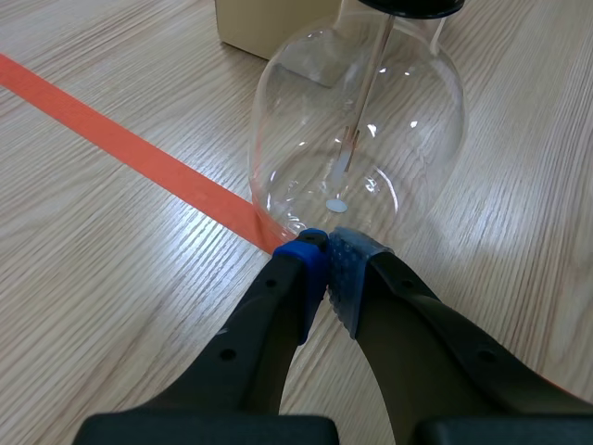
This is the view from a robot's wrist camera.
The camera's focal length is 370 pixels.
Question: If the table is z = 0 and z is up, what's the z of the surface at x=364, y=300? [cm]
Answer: Its height is 7.0 cm.

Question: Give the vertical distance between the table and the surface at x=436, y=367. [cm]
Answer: It's 9.5 cm up.

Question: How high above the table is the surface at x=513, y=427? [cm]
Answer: It's 11.9 cm up.

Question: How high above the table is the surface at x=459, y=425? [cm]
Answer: Its height is 11.8 cm.

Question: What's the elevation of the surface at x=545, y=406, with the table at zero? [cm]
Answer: Its height is 11.1 cm.

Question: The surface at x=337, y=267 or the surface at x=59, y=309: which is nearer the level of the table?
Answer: The surface at x=59, y=309 is lower.

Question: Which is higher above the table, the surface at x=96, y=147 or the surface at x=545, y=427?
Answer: It's the surface at x=545, y=427.

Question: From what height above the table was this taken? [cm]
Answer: The camera is at 16.8 cm.

